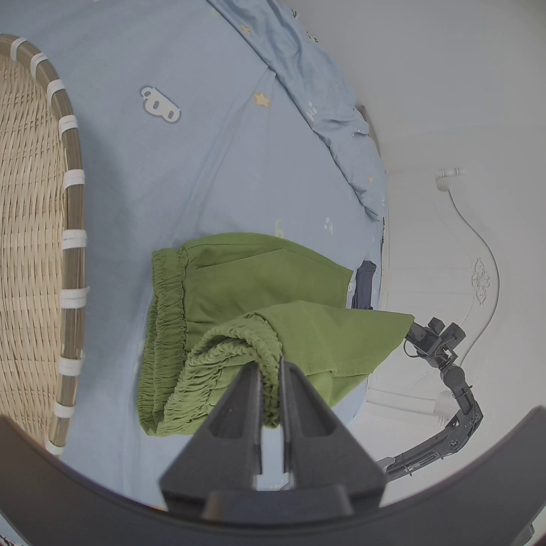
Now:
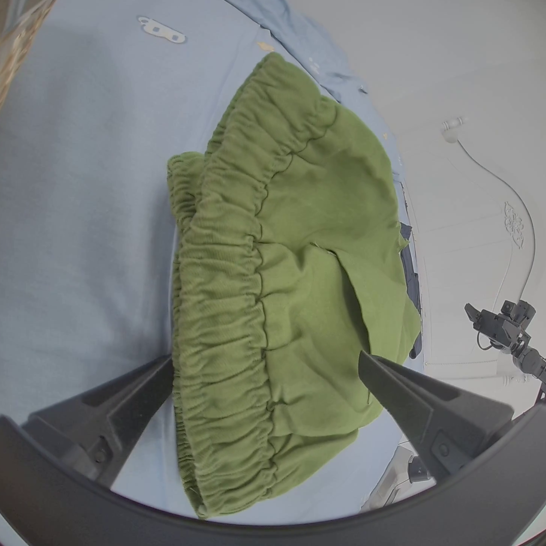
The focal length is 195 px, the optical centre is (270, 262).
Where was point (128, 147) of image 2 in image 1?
[131, 238]
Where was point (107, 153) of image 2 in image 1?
[119, 243]
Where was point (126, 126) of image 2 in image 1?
[130, 223]
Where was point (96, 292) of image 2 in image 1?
[114, 318]
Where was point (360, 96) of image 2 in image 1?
[355, 140]
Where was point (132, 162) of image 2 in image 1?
[133, 249]
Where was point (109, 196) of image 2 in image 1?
[121, 271]
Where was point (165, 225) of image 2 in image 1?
[149, 286]
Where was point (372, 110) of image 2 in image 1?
[363, 154]
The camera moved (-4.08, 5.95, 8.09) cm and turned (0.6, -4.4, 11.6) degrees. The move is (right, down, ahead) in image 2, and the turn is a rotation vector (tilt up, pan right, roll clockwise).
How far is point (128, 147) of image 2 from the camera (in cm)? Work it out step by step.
In image 1: (131, 238)
Lens distortion: too large to triangulate
Depth by eye ≈ 7.1 cm
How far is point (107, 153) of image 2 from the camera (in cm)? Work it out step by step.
In image 1: (119, 243)
Lens distortion: too large to triangulate
Depth by eye ≈ 6.4 cm
